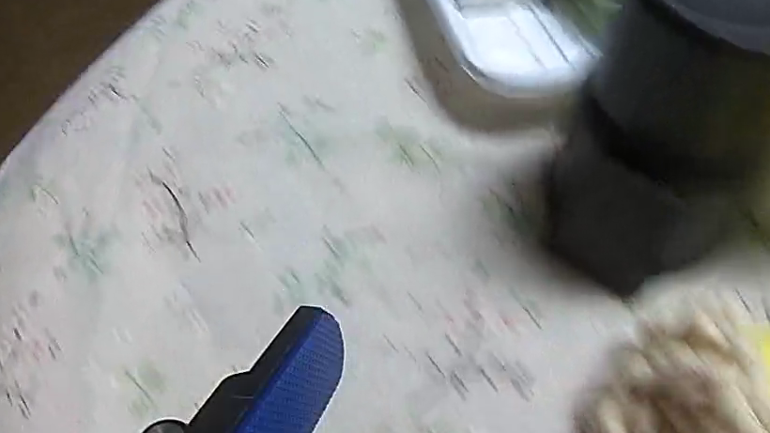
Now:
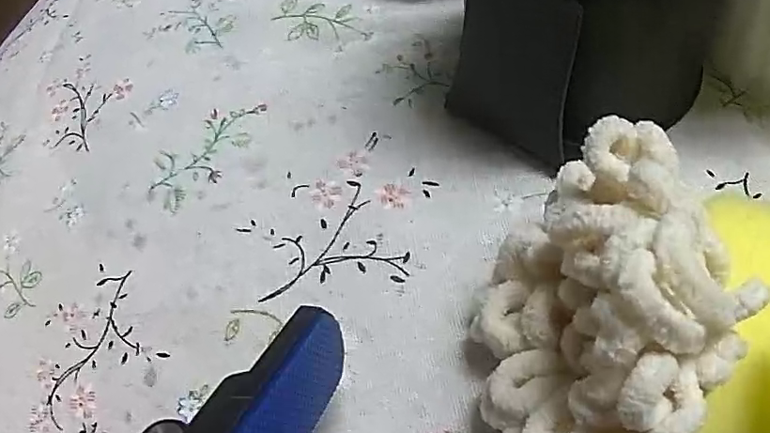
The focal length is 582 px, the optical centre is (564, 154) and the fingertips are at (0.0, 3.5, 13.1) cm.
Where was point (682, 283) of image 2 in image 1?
[761, 410]
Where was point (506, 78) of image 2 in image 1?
[604, 235]
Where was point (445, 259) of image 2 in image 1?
[558, 376]
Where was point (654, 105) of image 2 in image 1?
[700, 245]
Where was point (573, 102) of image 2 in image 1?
[656, 258]
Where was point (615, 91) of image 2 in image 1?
[682, 245]
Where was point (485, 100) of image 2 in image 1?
[581, 247]
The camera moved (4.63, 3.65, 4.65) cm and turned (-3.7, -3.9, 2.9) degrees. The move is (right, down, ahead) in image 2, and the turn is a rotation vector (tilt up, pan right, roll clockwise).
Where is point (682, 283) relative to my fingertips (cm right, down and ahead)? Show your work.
In image 1: (761, 410)
Lens distortion: too large to triangulate
Depth by eye ≈ 9.1 cm
Right of the camera = (x - centre x) * depth / focal length = (682 - 564) * 9.1 / 582 = 1.8 cm
Down from the camera = (y - centre y) * depth / focal length = (283 - 154) * 9.1 / 582 = 2.0 cm
From the fingertips = (right, down, depth) - fingertips = (1.8, 2.0, 9.1) - (0.0, 3.5, 13.1) = (1.8, -1.5, -4.0) cm
Between the fingers? no
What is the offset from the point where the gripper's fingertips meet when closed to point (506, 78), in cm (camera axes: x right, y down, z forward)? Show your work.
In image 1: (604, 235)
Lens distortion: small
Corrected for the turn = (604, 235) rotated by (3.7, 3.9, -2.9) degrees = (647, 194)
Shift in x = 647 - 506 = 141 px
Pixels from centre = 647 - 564 = 83 px
Depth = (focal length * move right - pixels from centre * move ahead) / shift = (582 * 4.63 - 83 * 4.65) / 141 = (2694.66 - 385.95) / 141 = 2308.71 / 141 = 16.4 cm
Right of the camera = (x - centre x) * depth / focal length = (506 - 564) * 16.4 / 582 = -1.6 cm
Down from the camera = (y - centre y) * depth / focal length = (78 - 154) * 16.4 / 582 = -2.1 cm
From the fingertips = (right, down, depth) - fingertips = (-1.6, -2.1, 16.4) - (0.0, 3.5, 13.1) = (-1.6, -5.6, 3.3) cm
Between the fingers? no
